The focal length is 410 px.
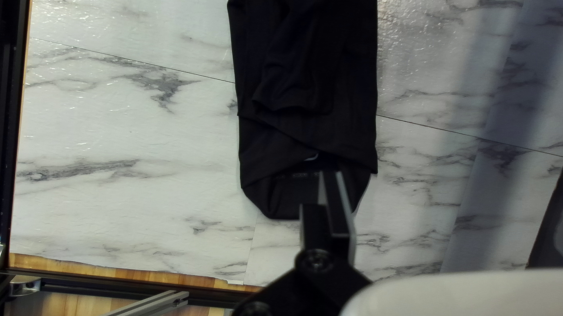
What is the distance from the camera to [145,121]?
52.3 centimetres

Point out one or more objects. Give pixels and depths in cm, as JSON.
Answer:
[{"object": "shirt", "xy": [301, 84], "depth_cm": 50.5}]

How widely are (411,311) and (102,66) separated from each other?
0.511 metres

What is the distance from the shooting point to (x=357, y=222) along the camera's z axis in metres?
0.605

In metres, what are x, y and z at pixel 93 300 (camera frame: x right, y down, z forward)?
(-0.257, 0.195, 0.555)

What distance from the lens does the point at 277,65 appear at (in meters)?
0.514

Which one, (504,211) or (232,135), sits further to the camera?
(504,211)

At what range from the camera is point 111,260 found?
547 mm

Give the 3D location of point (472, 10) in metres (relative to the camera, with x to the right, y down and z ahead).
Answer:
(0.262, -0.202, 0.578)

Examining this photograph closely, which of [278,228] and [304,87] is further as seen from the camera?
[278,228]

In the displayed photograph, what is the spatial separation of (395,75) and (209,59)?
25.3 cm

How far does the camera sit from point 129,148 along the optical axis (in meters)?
0.525

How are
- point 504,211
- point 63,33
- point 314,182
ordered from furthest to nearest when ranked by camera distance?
point 504,211 → point 314,182 → point 63,33

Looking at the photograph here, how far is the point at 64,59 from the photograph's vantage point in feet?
1.619

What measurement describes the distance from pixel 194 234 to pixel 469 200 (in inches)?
16.38

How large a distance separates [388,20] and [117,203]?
43.2 centimetres

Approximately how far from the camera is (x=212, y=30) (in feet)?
1.702

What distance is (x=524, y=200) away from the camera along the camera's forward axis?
2.137 feet
